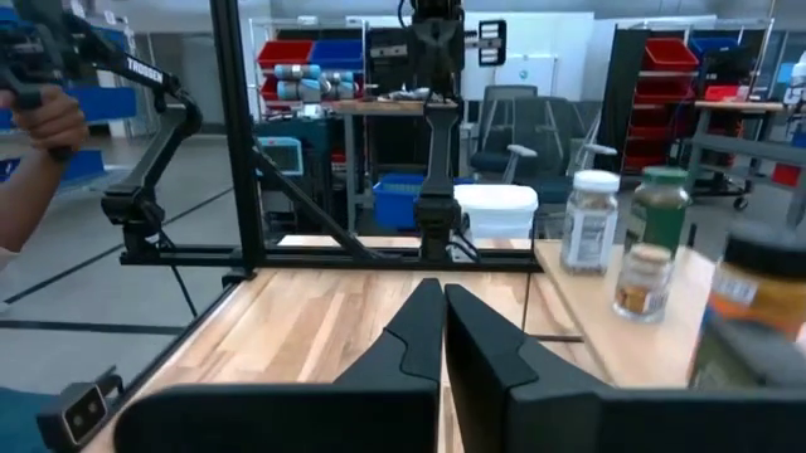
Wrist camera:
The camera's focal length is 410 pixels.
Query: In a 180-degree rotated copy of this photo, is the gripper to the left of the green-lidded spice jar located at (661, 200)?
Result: no
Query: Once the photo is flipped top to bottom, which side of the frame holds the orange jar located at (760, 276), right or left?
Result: right
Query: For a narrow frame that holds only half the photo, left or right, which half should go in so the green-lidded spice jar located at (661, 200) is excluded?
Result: left
